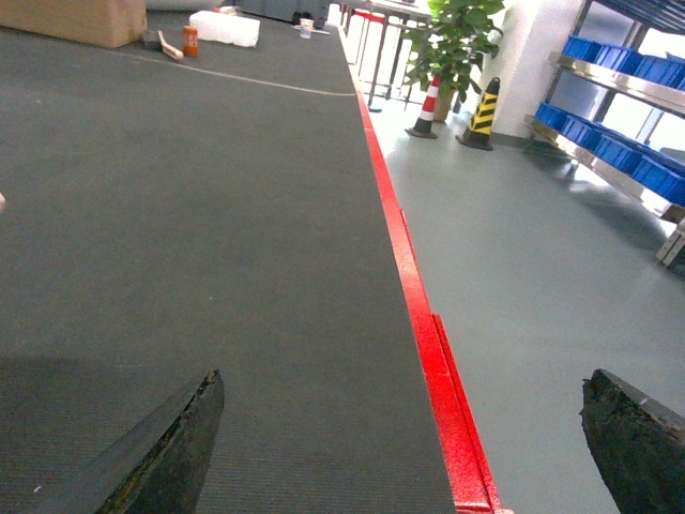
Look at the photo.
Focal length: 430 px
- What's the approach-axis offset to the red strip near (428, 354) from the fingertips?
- 10.5 inches
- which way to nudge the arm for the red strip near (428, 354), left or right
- right
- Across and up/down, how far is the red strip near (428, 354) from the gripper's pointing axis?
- right 2.7 inches, down 9.3 inches
